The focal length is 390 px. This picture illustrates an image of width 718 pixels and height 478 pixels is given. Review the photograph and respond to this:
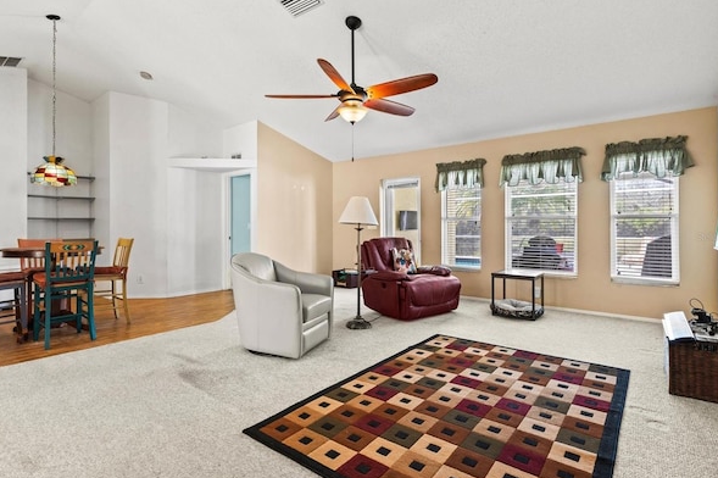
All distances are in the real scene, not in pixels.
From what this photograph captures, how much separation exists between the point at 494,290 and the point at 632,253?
1.68 metres

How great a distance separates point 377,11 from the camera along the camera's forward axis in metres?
3.52

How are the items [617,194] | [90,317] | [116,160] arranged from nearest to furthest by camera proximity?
[90,317]
[617,194]
[116,160]

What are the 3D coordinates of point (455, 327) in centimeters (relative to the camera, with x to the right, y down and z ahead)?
(107, 98, 437)

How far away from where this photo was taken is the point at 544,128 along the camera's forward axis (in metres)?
5.32

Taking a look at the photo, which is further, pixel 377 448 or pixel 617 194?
pixel 617 194

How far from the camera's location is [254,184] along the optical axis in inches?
248

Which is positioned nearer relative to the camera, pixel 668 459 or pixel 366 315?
pixel 668 459

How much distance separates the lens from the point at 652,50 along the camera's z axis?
11.6ft

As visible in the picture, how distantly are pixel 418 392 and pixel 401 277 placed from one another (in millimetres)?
2125

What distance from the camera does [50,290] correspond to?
3.62 metres

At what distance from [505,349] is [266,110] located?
4710mm

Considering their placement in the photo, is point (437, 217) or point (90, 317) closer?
point (90, 317)

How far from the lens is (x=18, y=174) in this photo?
18.1 ft

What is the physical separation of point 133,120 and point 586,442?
700 cm

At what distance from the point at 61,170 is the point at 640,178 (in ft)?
22.9

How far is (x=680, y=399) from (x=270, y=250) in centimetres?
534

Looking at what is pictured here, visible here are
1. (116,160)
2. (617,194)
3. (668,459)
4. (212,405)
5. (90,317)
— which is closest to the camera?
(668,459)

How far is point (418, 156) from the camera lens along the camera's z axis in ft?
21.7

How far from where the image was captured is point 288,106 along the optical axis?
5702 millimetres

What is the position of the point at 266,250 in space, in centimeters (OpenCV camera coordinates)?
(-153, 19, 638)

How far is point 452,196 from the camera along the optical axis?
631 cm

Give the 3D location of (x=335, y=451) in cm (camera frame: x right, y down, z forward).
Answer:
(-11, 103, 189)
